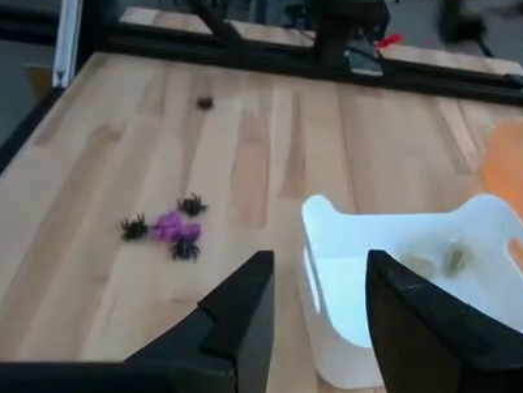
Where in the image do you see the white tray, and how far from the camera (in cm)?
(347, 360), 27.7 cm

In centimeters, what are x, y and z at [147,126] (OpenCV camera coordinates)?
(-14.0, -8.7, 53.6)

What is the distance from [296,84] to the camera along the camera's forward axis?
0.656 meters

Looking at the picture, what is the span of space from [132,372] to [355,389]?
32.0cm

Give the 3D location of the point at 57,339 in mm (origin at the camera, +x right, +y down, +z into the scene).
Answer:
(-152, 107, 324)

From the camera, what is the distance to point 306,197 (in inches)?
18.38

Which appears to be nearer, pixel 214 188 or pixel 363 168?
pixel 214 188

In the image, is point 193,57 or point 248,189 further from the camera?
point 193,57

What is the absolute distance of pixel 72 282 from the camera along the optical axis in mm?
362

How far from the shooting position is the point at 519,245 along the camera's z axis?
350mm

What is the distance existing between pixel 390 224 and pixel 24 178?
14.45 inches

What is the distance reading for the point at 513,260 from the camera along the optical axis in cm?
35.6

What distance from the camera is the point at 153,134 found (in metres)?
0.521

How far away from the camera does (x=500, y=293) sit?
0.368m

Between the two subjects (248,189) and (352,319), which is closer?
(352,319)

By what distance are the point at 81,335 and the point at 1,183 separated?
20.1cm

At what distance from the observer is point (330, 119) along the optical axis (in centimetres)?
59.2

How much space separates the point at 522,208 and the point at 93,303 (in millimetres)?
440
